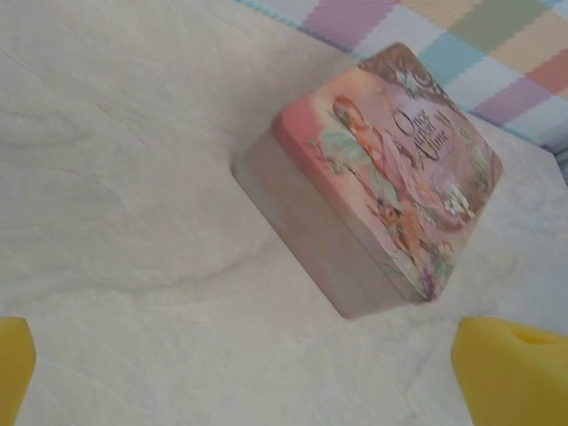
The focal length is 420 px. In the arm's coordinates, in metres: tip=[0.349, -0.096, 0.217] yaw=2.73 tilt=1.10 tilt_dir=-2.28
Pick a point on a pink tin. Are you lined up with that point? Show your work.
Pink tin: at (372, 175)
Where the gripper would land if it went straight down: (69, 405)
Error right in the picture ≈ 0.175 m
Error up in the picture ≈ 0.157 m
Picture right, in the arm's axes = (cos(yaw), sin(yaw)) = (cos(2.73), sin(2.73)) = (-0.916, 0.400)
Picture up, in the arm's axes = (-sin(yaw), cos(yaw)) = (-0.400, -0.916)
Move = error right * picture right + error up * picture up = 0.175 * (-0.916, 0.400) + 0.157 * (-0.400, -0.916) = (-0.223, -0.074) m
Goal = tip + move = (0.349, -0.096) + (-0.223, -0.074) = (0.126, -0.170) m
Length of the move = sqrt((-0.223)^2 + (-0.074)^2) = 0.235 m
Lined up (within 0.02 m)? 0.235 >= 0.02, so no
